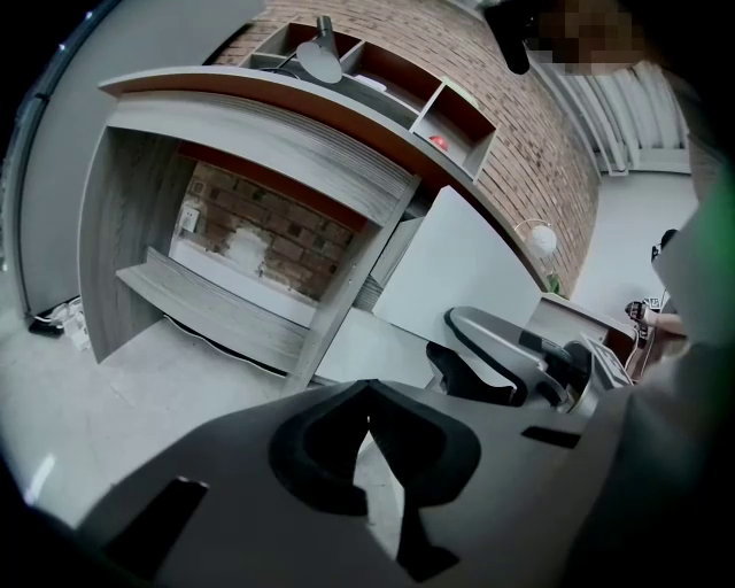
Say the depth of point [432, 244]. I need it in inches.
around 5.1 inches
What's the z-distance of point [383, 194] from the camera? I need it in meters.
around 0.177 meters
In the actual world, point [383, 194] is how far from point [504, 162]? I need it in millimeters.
around 900 millimeters
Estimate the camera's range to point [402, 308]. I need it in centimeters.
around 14.2 centimeters
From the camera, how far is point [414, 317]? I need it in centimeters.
around 14.7 centimeters
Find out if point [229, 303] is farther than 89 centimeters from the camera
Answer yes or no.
no
